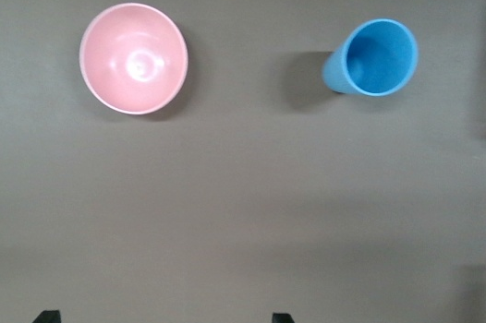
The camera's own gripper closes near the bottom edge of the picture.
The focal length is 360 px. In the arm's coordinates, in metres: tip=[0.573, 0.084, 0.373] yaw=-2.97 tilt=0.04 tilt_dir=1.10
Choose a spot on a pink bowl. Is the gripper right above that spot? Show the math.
Pink bowl: at (132, 46)
Going straight down, the gripper lands at: (189, 195)
Offset right in the picture: about -0.073 m
Offset up in the picture: about 0.205 m
Picture right, in the arm's axes = (cos(yaw), sin(yaw)) = (cos(-2.97), sin(-2.97)) = (-0.985, -0.171)
Picture up, in the arm's axes = (-sin(yaw), cos(yaw)) = (0.171, -0.985)
Move = offset right * picture right + offset up * picture up = -0.073 * (-0.985, -0.171) + 0.205 * (0.171, -0.985) = (0.107, -0.189) m
Target = tip + move = (0.573, 0.084) + (0.107, -0.189) = (0.680, -0.105) m
Distance to move = sqrt(0.107^2 + (-0.189)^2) = 0.217 m
Lined up (within 0.02 m)? 0.217 >= 0.02, so no
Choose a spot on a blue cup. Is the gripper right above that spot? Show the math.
Blue cup: at (374, 62)
Going straight down, the gripper lands at: (189, 195)
Offset right in the picture: about 0.244 m
Offset up in the picture: about 0.177 m
Picture right, in the arm's axes = (cos(yaw), sin(yaw)) = (cos(-2.97), sin(-2.97)) = (-0.985, -0.171)
Picture up, in the arm's axes = (-sin(yaw), cos(yaw)) = (0.171, -0.985)
Move = offset right * picture right + offset up * picture up = 0.244 * (-0.985, -0.171) + 0.177 * (0.171, -0.985) = (-0.210, -0.216) m
Target = tip + move = (0.573, 0.084) + (-0.210, -0.216) = (0.363, -0.132) m
Distance to move = sqrt((-0.210)^2 + (-0.216)^2) = 0.301 m
Lined up (within 0.02 m)? 0.301 >= 0.02, so no
